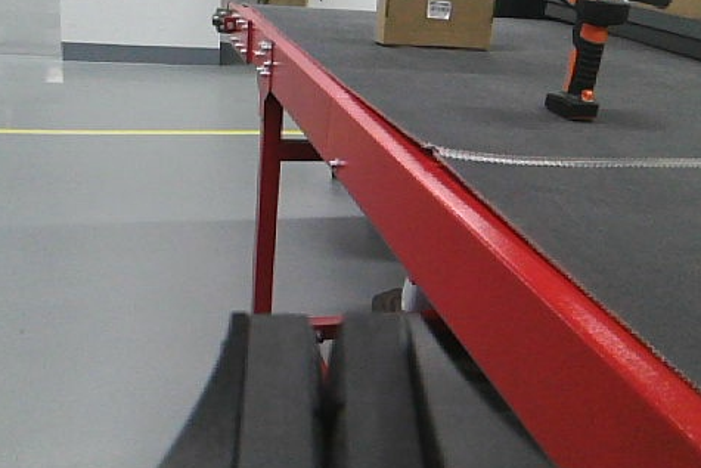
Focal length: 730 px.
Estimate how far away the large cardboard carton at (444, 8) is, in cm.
113.3
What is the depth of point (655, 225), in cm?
64.8
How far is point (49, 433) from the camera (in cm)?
140.8
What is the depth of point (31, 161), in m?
2.77
